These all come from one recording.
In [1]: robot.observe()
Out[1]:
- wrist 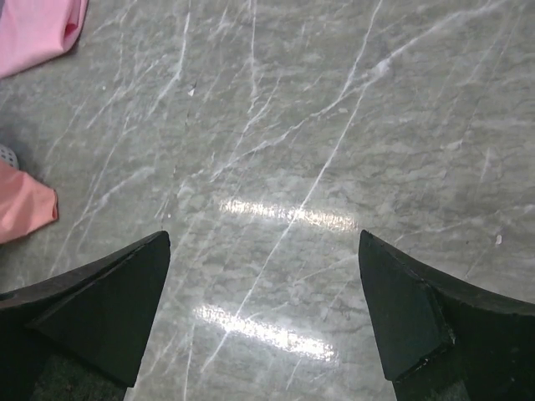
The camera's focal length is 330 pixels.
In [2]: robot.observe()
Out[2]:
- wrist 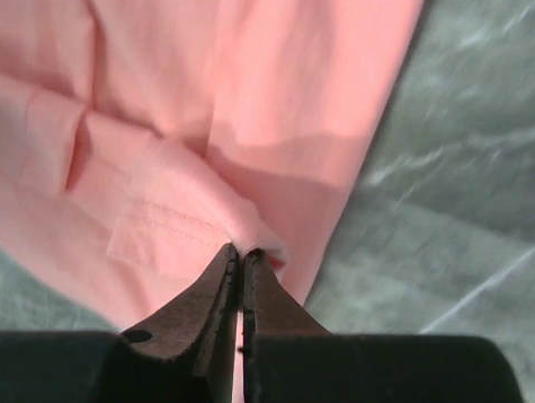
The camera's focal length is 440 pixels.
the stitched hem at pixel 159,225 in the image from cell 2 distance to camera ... 0.191 m.
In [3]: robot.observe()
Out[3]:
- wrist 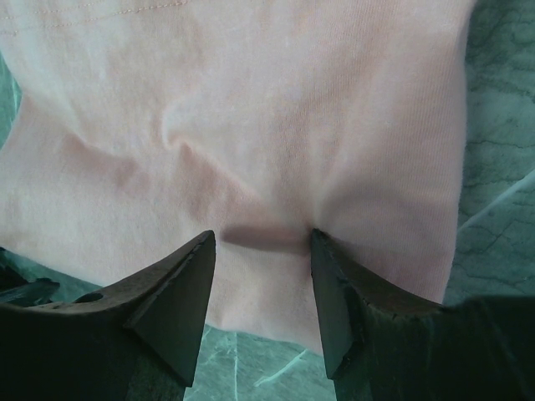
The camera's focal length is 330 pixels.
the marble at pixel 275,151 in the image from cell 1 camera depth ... 0.348 m.
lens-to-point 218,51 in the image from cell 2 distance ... 0.174 m.
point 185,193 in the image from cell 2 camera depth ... 0.176 m.
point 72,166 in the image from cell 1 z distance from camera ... 0.492 m.
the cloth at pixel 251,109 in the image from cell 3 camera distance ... 0.133 m.
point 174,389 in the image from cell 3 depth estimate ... 0.093 m.
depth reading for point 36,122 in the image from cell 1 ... 0.559 m.
